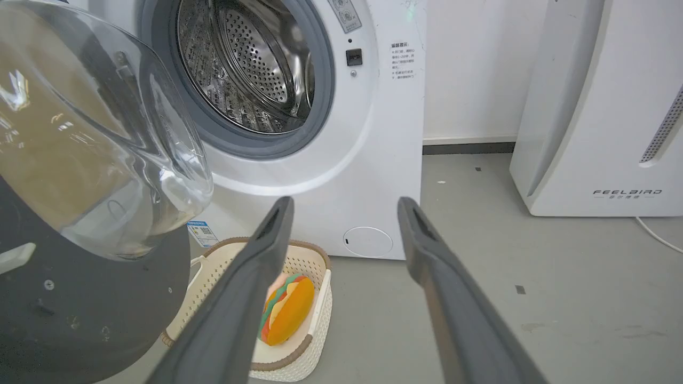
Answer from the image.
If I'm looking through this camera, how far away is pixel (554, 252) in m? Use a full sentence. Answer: Pixel (554, 252) sits 0.609 m from the camera.
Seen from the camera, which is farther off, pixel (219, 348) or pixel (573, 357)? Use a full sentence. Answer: Comparing pixel (573, 357) and pixel (219, 348), the more distant object is pixel (573, 357).
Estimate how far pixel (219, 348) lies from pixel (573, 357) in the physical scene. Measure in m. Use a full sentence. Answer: Measured point to point, pixel (573, 357) and pixel (219, 348) are 0.644 m apart.
